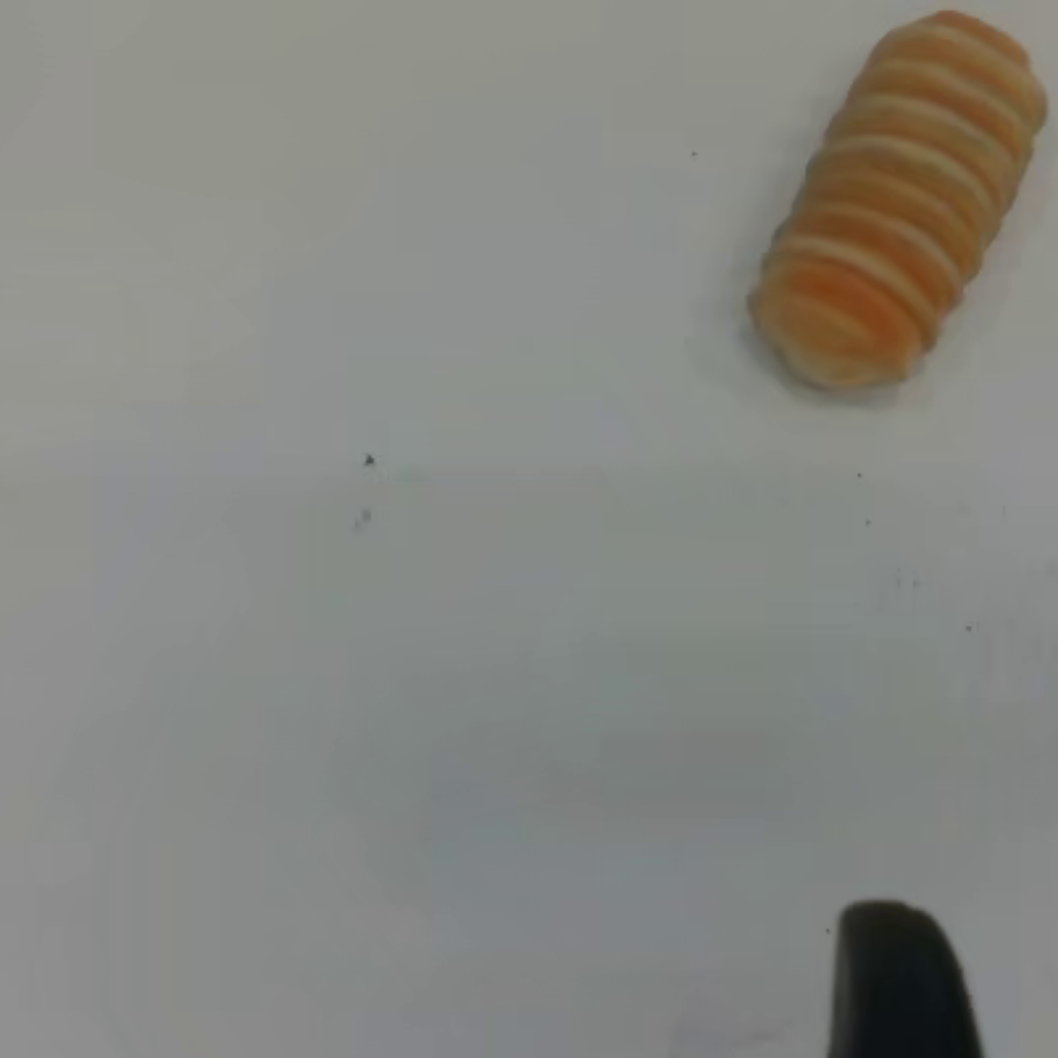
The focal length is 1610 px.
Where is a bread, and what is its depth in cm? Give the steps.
Location: (911, 177)
Edge pixels: (814, 160), (985, 246)
Size in the image = √((985 - 814)² + (246 - 160)²) = 191 px
True size ≈ 6.2 cm
Depth = focal length × true size / size in the image = 1610 × 6.2 / 191 = 52.3 cm
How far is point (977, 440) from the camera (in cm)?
50.8
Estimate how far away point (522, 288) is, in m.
0.54
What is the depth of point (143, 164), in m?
0.56
